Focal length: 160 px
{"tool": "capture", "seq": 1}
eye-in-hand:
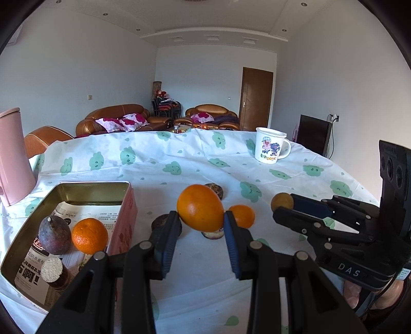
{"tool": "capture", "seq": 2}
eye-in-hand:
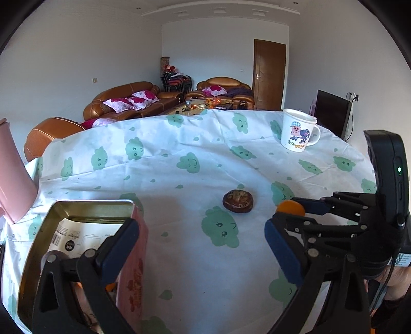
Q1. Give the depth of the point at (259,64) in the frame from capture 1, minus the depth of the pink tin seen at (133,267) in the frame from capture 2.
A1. 323.1 centimetres

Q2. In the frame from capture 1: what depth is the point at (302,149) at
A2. 44.8 centimetres

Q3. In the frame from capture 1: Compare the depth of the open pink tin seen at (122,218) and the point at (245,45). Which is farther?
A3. the point at (245,45)

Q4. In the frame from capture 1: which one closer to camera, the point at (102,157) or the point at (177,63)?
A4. the point at (102,157)

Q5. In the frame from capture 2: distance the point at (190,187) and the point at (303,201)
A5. 17.1 centimetres

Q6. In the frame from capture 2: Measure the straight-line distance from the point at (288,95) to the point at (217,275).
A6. 440.8 centimetres

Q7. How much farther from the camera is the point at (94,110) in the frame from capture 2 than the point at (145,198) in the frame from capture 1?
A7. 158.9 centimetres

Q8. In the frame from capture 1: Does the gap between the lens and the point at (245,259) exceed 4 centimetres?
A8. yes

